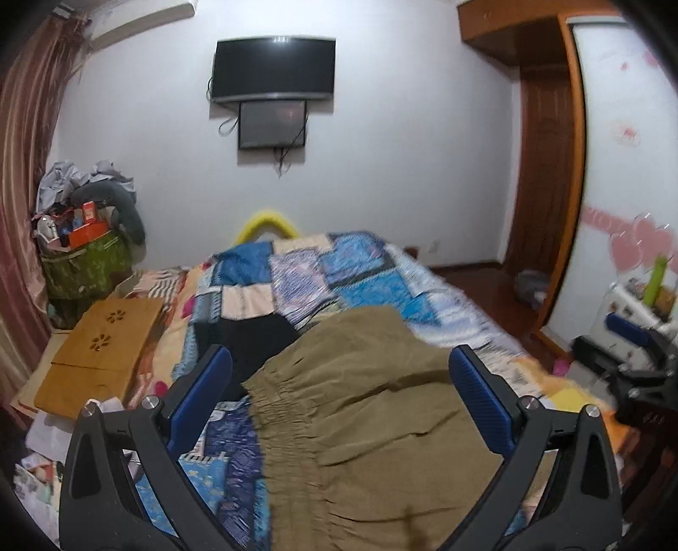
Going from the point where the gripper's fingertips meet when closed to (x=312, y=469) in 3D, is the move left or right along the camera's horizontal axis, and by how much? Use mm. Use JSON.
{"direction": "left", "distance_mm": 27}

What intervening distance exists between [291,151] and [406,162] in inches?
30.32

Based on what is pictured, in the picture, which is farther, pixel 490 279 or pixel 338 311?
pixel 490 279

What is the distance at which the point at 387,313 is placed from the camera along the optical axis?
55.4 centimetres

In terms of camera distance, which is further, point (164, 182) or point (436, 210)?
point (436, 210)

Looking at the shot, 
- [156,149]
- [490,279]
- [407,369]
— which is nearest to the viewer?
[407,369]

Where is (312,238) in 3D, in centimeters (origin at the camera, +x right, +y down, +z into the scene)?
(-10.2, -12.6, 95.1)

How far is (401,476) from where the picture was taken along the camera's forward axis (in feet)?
0.615

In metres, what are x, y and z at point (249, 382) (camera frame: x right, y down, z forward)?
(-0.153, 0.184, 0.393)

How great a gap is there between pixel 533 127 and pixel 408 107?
1.181m

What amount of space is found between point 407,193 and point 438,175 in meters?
0.305

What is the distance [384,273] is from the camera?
79.3cm

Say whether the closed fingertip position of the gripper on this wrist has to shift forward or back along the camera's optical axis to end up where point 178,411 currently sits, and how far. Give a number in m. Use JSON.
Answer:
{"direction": "back", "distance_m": 0.065}

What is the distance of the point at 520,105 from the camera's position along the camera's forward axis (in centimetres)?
154.7

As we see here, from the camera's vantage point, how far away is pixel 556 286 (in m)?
1.069

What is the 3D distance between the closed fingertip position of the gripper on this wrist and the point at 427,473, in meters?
0.192

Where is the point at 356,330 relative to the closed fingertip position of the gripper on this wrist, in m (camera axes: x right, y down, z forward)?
(0.028, 0.065, 0.314)

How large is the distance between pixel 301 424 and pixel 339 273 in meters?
0.589

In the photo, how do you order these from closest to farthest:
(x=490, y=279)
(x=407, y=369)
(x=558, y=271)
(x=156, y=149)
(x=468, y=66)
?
(x=407, y=369) < (x=558, y=271) < (x=156, y=149) < (x=468, y=66) < (x=490, y=279)

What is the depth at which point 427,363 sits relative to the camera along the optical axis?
1.247 feet

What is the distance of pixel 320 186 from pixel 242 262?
933 millimetres

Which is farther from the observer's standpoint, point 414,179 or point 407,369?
point 414,179

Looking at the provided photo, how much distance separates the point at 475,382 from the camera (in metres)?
0.086

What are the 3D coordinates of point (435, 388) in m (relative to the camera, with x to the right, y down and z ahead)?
(0.145, 0.175, 0.350)

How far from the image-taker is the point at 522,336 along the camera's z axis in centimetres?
129.3

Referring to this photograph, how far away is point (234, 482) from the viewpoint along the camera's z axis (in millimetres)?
200

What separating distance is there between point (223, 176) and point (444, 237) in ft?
5.519
